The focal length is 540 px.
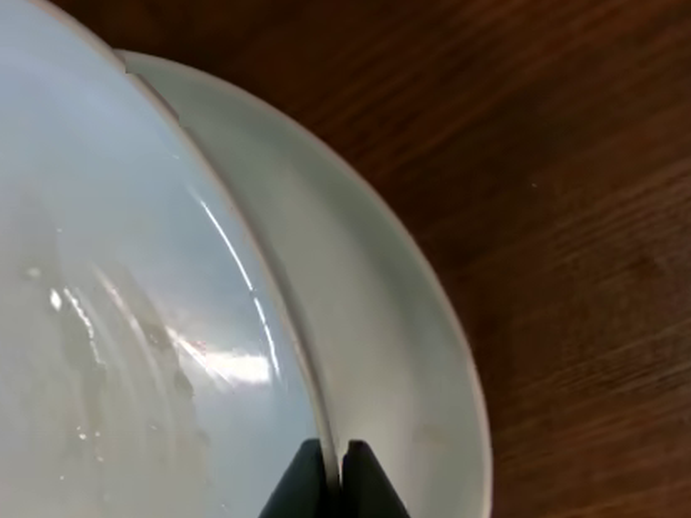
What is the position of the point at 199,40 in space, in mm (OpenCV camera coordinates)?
(-36, -54, 133)

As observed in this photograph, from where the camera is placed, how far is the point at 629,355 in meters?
0.13

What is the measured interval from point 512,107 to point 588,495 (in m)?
0.10

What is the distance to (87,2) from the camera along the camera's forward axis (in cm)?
13.6

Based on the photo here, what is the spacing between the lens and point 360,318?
137mm

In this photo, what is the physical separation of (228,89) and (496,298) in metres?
0.08

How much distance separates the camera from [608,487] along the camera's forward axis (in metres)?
0.14

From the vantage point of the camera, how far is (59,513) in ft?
0.46

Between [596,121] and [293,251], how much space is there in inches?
2.99

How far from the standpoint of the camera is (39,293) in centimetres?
12.7

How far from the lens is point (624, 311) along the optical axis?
0.13 metres

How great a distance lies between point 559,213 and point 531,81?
0.03 meters

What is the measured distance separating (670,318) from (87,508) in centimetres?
15.1

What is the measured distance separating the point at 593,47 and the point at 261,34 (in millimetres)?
75

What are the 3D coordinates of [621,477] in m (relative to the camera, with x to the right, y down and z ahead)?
(0.069, 0.055, 0.135)

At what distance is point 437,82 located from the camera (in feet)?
0.41

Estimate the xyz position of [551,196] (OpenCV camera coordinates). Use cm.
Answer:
(4.7, -1.4, 12.6)

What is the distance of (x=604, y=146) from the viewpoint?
0.401 feet
